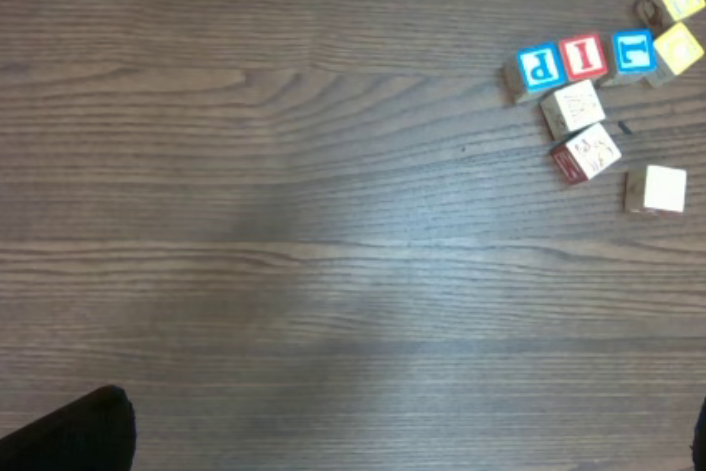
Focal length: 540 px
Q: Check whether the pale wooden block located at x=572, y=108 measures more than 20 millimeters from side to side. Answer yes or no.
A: yes
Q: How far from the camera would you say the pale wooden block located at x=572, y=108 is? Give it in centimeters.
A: around 37.7 centimeters
